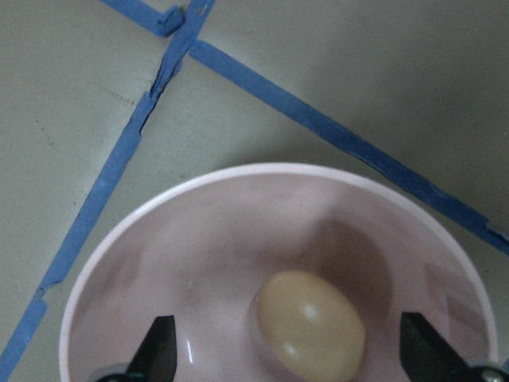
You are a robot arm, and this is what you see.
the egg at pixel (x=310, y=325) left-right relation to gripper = right
